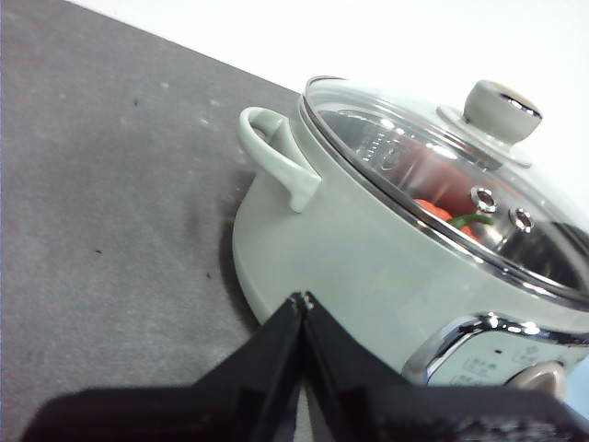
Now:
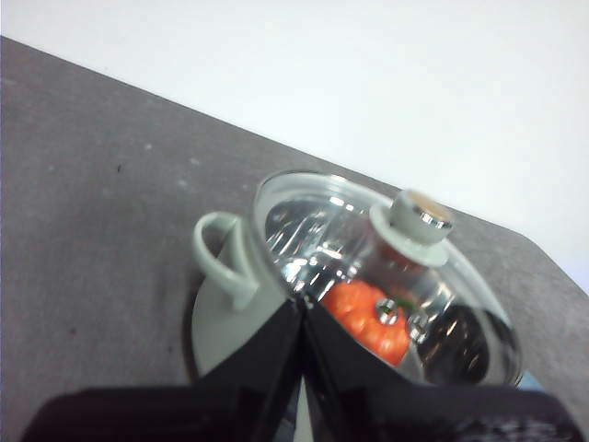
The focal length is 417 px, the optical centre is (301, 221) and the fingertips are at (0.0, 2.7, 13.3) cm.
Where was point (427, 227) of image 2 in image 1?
[516, 115]
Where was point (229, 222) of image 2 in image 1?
[275, 120]
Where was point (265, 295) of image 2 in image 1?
[332, 186]
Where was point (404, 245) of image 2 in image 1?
[486, 140]
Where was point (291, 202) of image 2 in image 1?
[337, 115]
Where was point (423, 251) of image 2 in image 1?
[507, 149]
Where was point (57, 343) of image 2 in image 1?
[81, 263]
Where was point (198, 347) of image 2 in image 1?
[244, 266]
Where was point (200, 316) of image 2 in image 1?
[244, 230]
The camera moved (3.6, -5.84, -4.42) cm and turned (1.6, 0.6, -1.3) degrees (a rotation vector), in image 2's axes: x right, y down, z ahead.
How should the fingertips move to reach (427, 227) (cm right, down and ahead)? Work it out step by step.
Same point in image 1: (516, 115)
Lens distortion: small
With the camera's turn undone = (516, 115) rotated by (-1.6, -0.6, 1.3) degrees = (511, 133)
Shift in y = 133 - 227 = -94 px
Pixels from centre = 133 - 221 = -88 px
Depth = (focal length * move down - pixels from centre * move ahead) / shift = (417 * (-5.84) - (-88) * (-4.42)) / (-94) = (-2435.28 - 388.96) / (-94) = -2824.24 / (-94) = 30.0 cm
Right of the camera = (x - centre x) * depth / focal length = (427 - 301) * 30.0 / 417 = 9.1 cm
Down from the camera = (y - centre y) * depth / focal length = (227 - 221) * 30.0 / 417 = 0.4 cm
Offset = (right, down, depth) - fingertips = (9.1, 0.4, 30.0) - (0.0, 2.7, 13.3) = (9.1, -2.3, 16.7) cm
Would the fingertips close on that exact spot? no
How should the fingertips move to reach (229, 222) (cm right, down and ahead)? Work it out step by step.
Same point in image 1: (275, 120)
Lens distortion: small
With the camera's turn undone = (275, 120) rotated by (-1.6, -0.6, 1.3) degrees = (273, 132)
Shift in y = 132 - 222 = -90 px
Pixels from centre = 132 - 221 = -89 px
Depth = (focal length * move down - pixels from centre * move ahead) / shift = (417 * (-5.84) - (-89) * (-4.42)) / (-90) = (-2435.28 - 393.38) / (-90) = -2828.66 / (-90) = 31.4 cm
Right of the camera = (x - centre x) * depth / focal length = (229 - 301) * 31.4 / 417 = -5.4 cm
Down from the camera = (y - centre y) * depth / focal length = (222 - 221) * 31.4 / 417 = 0.1 cm
Offset = (right, down, depth) - fingertips = (-5.4, 0.1, 31.4) - (0.0, 2.7, 13.3) = (-5.4, -2.6, 18.1) cm
Would the fingertips close on that exact spot? no
